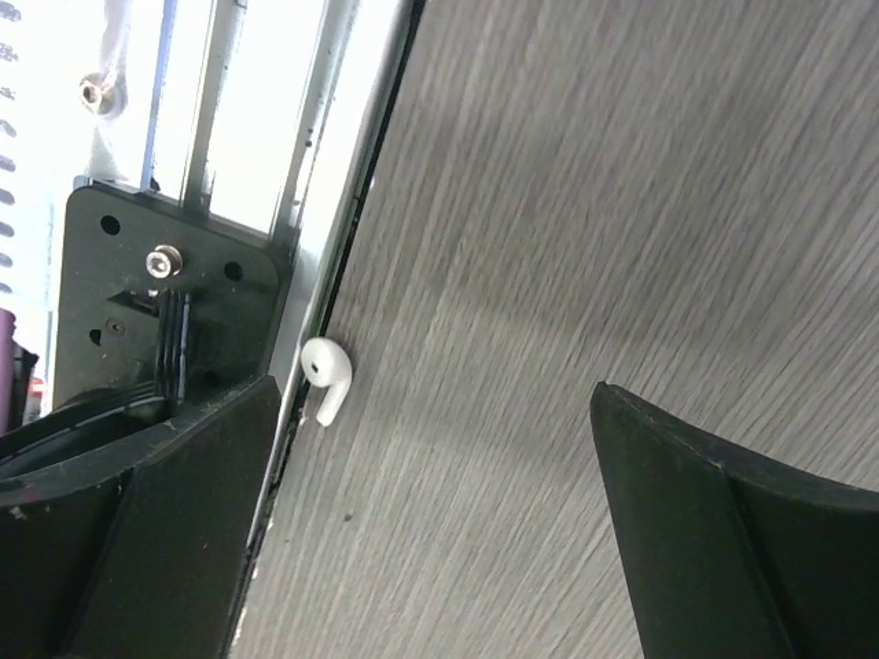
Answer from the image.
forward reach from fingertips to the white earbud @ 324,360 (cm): 2.1
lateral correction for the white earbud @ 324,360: left
